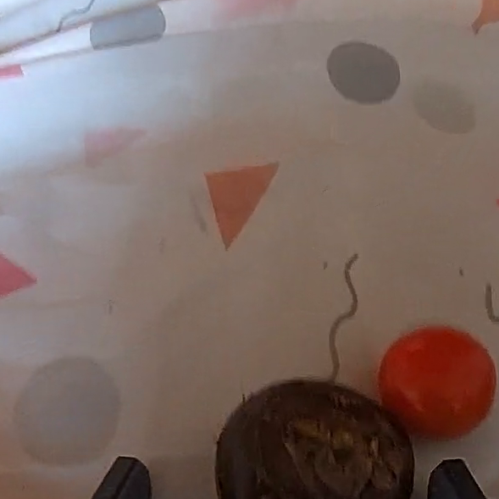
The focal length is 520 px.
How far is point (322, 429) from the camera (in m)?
0.108
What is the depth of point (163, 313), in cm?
14.3
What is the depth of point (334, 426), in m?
0.109
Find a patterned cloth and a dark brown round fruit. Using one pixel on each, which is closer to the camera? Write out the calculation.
Patterned cloth: at (163, 172), depth ≈ 16.7 cm
Dark brown round fruit: at (314, 462), depth ≈ 10.4 cm
Comparison: 10.4 < 16.7
Answer: dark brown round fruit
